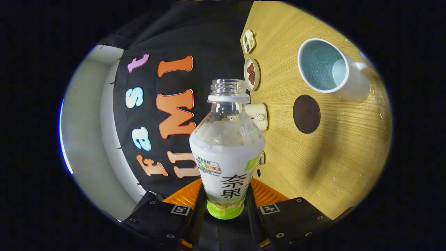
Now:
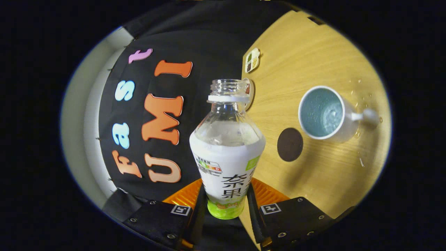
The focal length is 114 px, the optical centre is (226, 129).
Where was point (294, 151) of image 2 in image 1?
[313, 120]
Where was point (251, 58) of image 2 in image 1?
[246, 40]
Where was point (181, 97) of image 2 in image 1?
[190, 90]
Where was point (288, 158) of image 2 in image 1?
[307, 129]
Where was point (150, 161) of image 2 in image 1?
[174, 158]
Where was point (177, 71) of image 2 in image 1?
[180, 67]
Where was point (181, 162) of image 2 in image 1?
hidden
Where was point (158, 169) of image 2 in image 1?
[183, 165]
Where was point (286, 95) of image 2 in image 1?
[289, 64]
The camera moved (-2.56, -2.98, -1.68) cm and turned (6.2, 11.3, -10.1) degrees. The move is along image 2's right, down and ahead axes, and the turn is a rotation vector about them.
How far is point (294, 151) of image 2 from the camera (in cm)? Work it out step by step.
In image 1: (313, 120)
Lens distortion: too large to triangulate
Depth by eye ~ 23.6 cm
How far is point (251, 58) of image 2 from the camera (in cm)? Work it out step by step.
In image 1: (246, 40)
Lens distortion: too large to triangulate
Depth by eye ~ 49.0 cm
